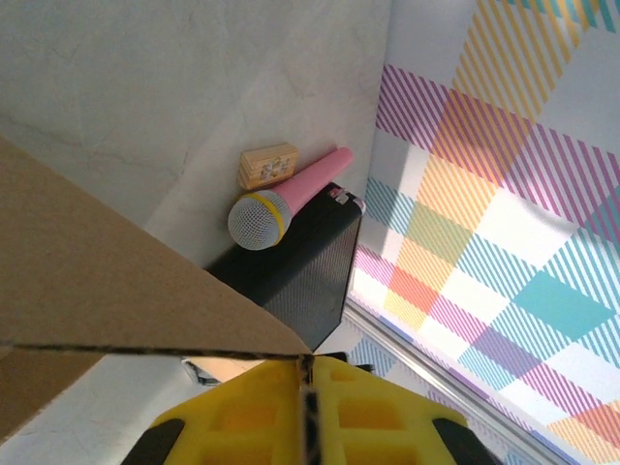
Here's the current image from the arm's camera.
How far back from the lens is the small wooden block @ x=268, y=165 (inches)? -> 13.0 in.
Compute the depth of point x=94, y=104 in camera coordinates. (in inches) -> 7.9 in.
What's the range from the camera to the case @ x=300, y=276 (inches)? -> 15.0 in.
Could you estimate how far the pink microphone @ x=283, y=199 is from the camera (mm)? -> 344 mm.
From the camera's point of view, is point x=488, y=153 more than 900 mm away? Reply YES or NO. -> NO.
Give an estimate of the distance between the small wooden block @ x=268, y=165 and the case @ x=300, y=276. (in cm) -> 11.7 cm.
